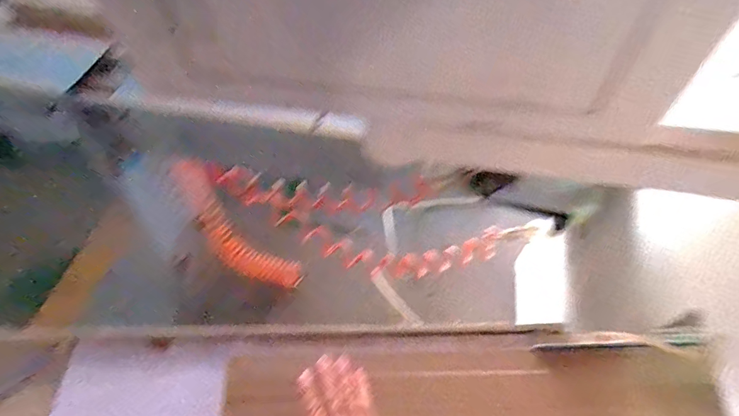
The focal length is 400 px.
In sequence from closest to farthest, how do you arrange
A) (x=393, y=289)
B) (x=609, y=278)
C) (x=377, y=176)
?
(x=609, y=278) → (x=377, y=176) → (x=393, y=289)

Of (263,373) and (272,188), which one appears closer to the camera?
(263,373)

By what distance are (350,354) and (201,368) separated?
232 mm

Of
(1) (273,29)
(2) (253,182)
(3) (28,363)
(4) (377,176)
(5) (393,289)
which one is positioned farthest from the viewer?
(5) (393,289)

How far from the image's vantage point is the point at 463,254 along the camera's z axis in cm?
130.9

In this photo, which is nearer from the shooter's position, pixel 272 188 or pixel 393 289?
pixel 272 188

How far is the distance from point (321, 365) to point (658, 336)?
20.35 inches

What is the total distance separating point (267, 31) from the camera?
56.4 centimetres

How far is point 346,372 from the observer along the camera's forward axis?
1.818 ft

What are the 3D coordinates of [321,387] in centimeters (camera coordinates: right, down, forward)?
(-6.3, 23.9, 53.7)

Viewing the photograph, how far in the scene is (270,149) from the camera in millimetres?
975

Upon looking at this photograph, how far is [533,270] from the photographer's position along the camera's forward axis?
53.60 inches

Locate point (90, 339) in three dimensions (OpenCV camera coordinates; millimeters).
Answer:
(-447, 210, 645)

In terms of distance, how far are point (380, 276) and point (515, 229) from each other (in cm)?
45.0

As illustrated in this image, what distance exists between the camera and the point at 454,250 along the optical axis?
4.294ft

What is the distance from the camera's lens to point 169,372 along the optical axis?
0.612m

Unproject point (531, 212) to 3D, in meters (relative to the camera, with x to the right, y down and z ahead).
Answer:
(0.494, 0.014, 1.230)

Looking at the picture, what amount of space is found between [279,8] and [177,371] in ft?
1.805

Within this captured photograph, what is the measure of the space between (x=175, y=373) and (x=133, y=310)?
493mm

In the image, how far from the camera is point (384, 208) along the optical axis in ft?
4.088

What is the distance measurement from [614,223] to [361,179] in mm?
639

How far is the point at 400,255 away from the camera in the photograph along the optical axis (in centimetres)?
131.1
